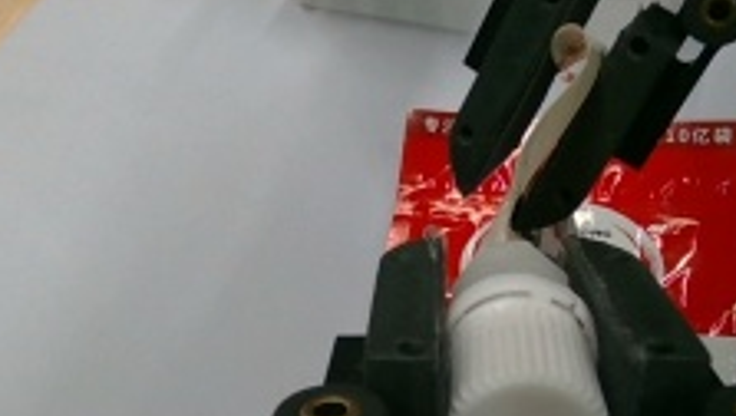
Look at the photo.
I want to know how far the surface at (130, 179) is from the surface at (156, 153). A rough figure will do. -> roughly 2 cm
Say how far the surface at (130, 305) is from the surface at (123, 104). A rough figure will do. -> About 13 cm.
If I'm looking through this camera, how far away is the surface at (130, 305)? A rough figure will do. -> It's about 33 cm away.
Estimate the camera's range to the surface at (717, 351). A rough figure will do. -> Approximately 26 cm.
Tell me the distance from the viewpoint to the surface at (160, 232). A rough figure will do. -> Roughly 35 cm.
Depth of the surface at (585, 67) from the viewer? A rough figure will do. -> I'd say 11 cm.
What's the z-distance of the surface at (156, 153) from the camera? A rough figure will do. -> 38 cm from the camera.
